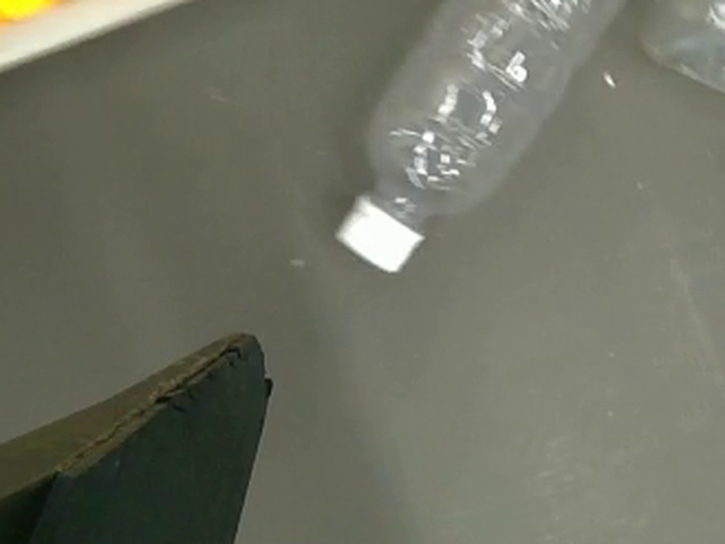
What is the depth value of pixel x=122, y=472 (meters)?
0.105
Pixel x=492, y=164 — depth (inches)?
14.3
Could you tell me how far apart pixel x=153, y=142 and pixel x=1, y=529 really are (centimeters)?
34.8
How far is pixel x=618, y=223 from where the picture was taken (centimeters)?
39.0
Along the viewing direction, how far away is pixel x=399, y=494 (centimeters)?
40.9
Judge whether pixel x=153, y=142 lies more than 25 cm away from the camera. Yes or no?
Yes.
